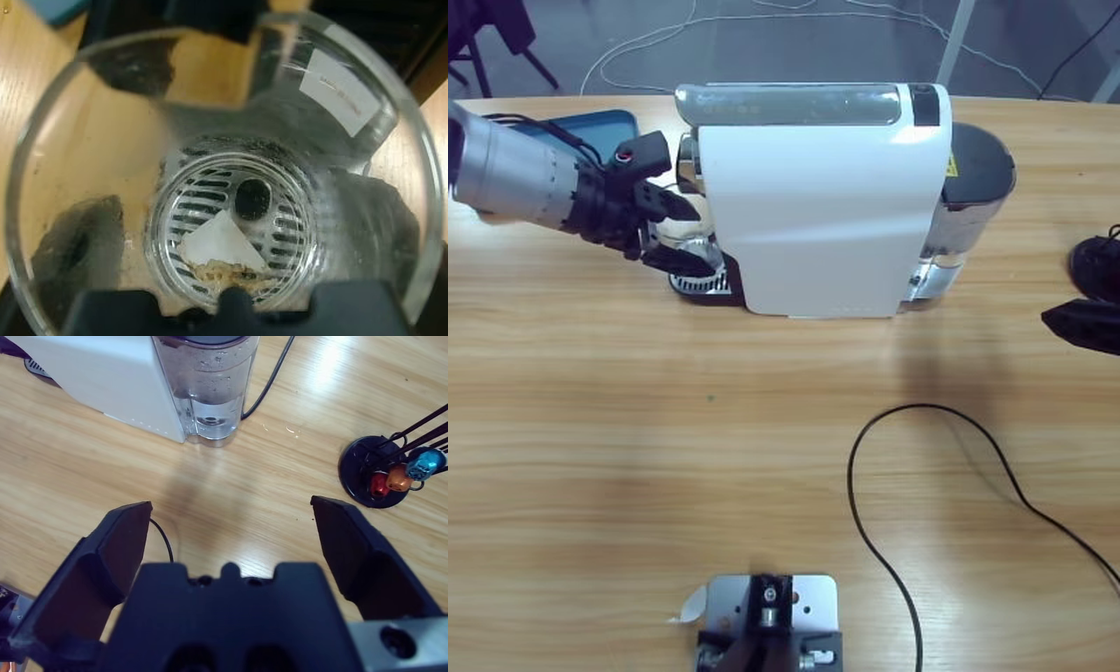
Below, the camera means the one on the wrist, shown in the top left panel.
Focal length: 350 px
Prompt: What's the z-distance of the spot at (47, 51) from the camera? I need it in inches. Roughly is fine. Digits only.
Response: 8

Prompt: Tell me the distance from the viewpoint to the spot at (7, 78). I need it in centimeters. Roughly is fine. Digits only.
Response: 20

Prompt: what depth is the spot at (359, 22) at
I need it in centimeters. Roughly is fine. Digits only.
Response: 7

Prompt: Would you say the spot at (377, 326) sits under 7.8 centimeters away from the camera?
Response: yes

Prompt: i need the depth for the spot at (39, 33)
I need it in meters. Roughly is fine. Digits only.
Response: 0.21

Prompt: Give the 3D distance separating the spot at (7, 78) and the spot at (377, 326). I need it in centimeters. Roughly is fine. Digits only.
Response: 22

